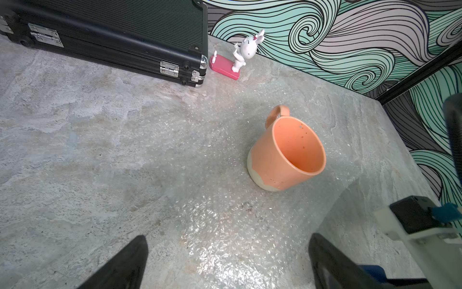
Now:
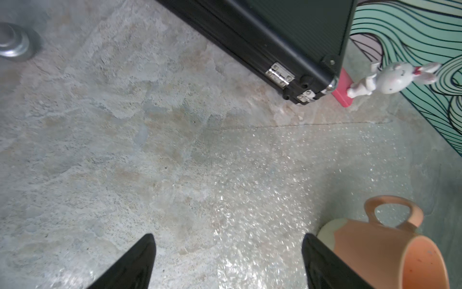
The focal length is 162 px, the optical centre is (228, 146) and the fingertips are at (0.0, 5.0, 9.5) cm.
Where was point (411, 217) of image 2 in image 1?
[281, 111]
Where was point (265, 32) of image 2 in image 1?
[140, 43]
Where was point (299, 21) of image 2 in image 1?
[165, 33]
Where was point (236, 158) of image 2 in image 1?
[159, 131]
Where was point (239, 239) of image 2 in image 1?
[181, 185]
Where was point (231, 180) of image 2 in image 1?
[160, 147]
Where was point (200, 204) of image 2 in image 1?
[138, 171]
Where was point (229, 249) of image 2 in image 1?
[176, 195]
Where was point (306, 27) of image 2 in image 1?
[172, 35]
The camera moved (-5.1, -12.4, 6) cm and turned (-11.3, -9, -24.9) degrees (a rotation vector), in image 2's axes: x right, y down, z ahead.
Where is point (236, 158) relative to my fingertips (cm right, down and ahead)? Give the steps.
Same point in image 1: (159, 131)
Lens distortion: small
Without the rotation = (159, 131) rotated by (11.3, 9, 24.9) degrees = (203, 77)
Disparity in y = 77 - 158 = -81 px
Pixels from centre = 77 - 146 = -69 px
Depth = (focal length * move down - pixels from centre * move ahead) / disparity = (162 * (-12.4) - (-69) * 6) / (-81) = (-2008.8 - (-414)) / (-81) = -1594.8 / (-81) = 19.7 cm
Right of the camera ~ 1.1 cm
Down from the camera ~ 1.3 cm
Offset = (right, down, depth) - fingertips = (1.1, 1.3, 19.7) - (0.0, 5.0, 9.5) = (1.1, -3.7, 10.2) cm
If I closed now, would that point be between the fingertips? no
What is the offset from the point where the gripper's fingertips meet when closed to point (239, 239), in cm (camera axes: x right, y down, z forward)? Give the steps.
Same point in image 1: (181, 185)
Lens distortion: small
Without the rotation = (181, 185) rotated by (11.3, 9, 24.9) degrees = (203, 136)
Disparity in y = 136 - 239 = -103 px
Pixels from centre = 136 - 146 = -10 px
Depth = (focal length * move down - pixels from centre * move ahead) / disparity = (162 * (-12.4) - (-10) * 6) / (-103) = (-2008.8 - (-60)) / (-103) = -1948.8 / (-103) = 18.9 cm
Right of the camera ~ 1.3 cm
Down from the camera ~ 10.1 cm
Offset = (right, down, depth) - fingertips = (1.3, 10.1, 18.9) - (0.0, 5.0, 9.5) = (1.3, 5.1, 9.4) cm
If I closed now, would that point be between the fingertips? no
